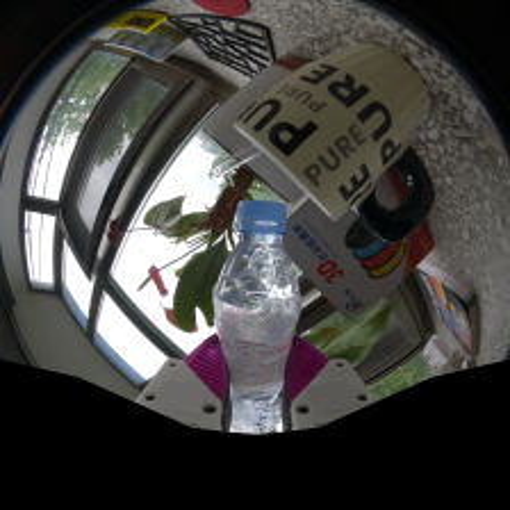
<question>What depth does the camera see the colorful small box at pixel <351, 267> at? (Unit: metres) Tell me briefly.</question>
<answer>0.273 m.</answer>
